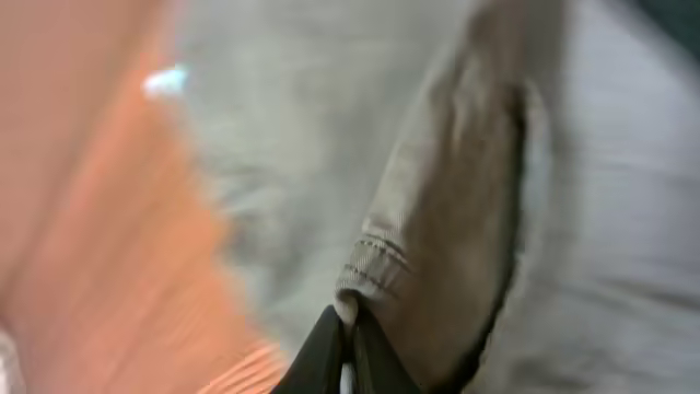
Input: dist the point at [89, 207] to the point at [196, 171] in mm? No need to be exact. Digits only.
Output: 233
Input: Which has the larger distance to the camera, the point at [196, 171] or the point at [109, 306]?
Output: point at [109, 306]
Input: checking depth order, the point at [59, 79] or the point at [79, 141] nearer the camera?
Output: point at [59, 79]
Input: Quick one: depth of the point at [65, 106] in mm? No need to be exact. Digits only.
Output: 456
